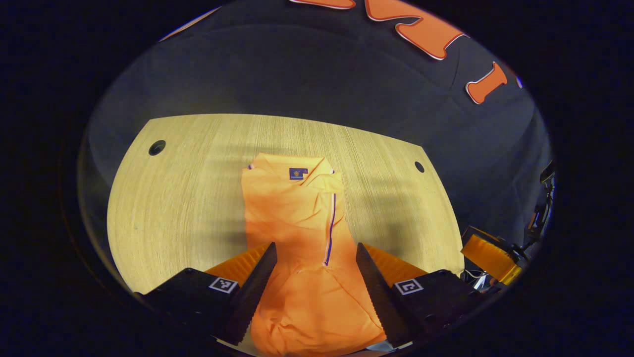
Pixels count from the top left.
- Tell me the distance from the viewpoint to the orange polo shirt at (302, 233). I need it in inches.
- About 10.3 inches from the camera.
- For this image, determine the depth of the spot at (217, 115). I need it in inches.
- Its depth is about 13.0 inches.
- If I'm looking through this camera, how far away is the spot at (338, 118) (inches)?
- 15.9 inches or so.
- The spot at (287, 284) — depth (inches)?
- The depth is 8.2 inches.
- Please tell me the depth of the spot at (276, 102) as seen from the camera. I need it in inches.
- Somewhere near 12.5 inches.
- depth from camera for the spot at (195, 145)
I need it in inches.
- The depth is 11.0 inches.
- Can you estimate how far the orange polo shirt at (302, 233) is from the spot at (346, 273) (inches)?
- They're about 4.7 inches apart.
